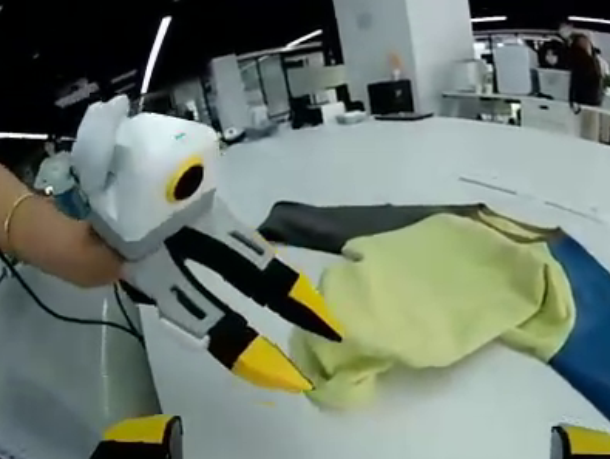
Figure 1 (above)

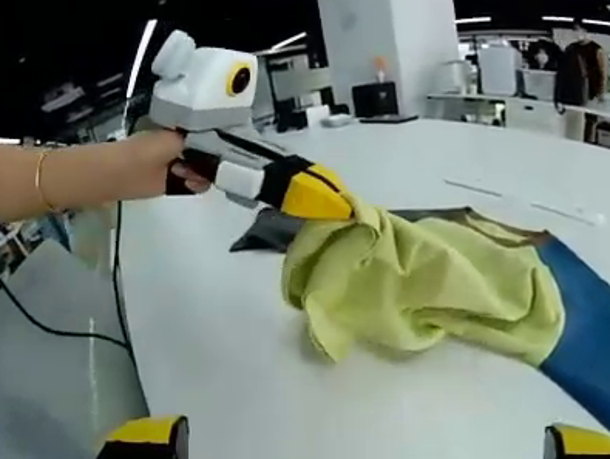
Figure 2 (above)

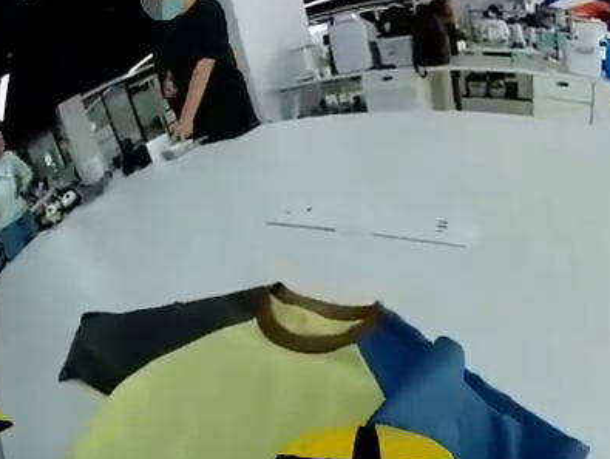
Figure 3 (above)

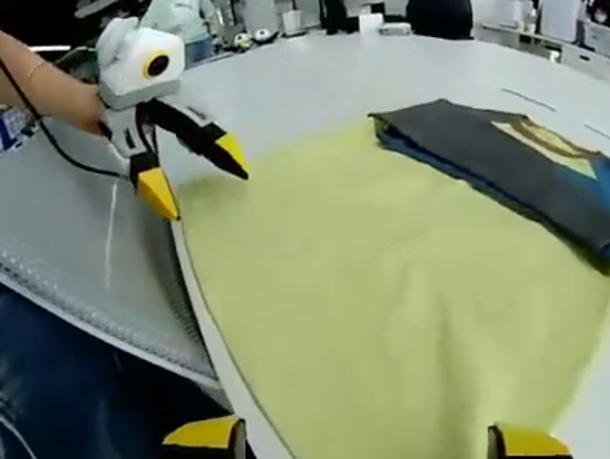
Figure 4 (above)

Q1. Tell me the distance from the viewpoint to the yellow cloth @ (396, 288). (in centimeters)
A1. About 18.8 centimetres.

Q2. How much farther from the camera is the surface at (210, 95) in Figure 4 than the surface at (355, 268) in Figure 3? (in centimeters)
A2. 37.2 centimetres.

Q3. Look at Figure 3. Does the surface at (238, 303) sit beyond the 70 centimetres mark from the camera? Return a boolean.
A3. False

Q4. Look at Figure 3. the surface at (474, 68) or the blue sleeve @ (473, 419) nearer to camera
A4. The blue sleeve @ (473, 419).

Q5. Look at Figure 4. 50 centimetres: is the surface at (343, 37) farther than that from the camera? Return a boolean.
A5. True

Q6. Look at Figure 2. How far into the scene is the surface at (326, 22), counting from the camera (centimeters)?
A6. About 312.8 centimetres.

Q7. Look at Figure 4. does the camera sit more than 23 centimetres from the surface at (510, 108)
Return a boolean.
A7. True

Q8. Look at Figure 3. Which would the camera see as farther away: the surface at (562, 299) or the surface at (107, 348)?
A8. The surface at (107, 348).

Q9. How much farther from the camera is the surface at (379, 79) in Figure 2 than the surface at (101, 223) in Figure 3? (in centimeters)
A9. 198.7 centimetres.

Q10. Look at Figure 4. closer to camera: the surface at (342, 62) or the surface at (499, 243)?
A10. The surface at (499, 243).

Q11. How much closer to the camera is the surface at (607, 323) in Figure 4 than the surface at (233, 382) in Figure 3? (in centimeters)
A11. 12.2 centimetres.

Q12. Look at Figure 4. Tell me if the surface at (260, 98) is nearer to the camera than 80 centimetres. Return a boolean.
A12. True

